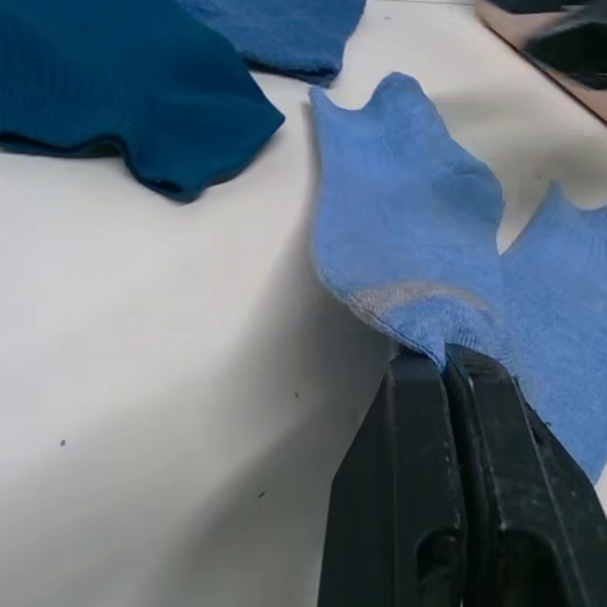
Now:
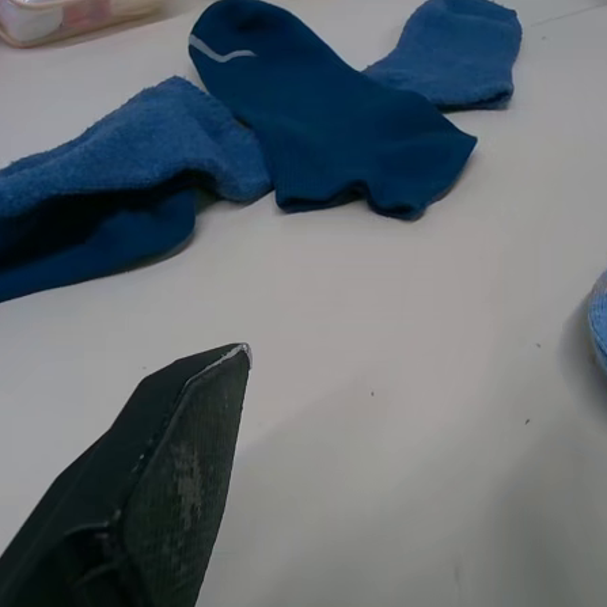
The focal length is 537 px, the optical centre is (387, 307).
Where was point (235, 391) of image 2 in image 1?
on the gripper
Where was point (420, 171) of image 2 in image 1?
[205, 141]
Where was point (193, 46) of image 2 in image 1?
out of view
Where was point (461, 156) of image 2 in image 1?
[260, 135]
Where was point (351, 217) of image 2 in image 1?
[99, 177]
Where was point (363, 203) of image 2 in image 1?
[120, 163]
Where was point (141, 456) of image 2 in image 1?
on the gripper
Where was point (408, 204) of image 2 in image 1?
[178, 182]
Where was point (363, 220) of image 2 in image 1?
[116, 185]
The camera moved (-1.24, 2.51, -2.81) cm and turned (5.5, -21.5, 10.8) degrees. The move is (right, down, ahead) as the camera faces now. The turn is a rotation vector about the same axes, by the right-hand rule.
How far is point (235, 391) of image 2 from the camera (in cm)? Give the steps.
In image 1: it moves with the camera, so can't triangulate
Estimated depth ≈ 9.4 cm
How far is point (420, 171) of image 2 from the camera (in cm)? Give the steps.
In image 1: (205, 141)
Lens distortion: small
Corrected for the turn = (205, 141) rotated by (-5.5, 21.5, -10.8) degrees = (393, 220)
Parallax in y = 220 - 171 = 49 px
Pixels from centre = 220 - 307 = -87 px
Depth = (focal length * move down - pixels from centre * move ahead) / parallax = (537 * 2.51 - (-87) * (-2.81)) / 49 = (1347.87 - 244.47) / 49 = 1103.4 / 49 = 22.5 cm
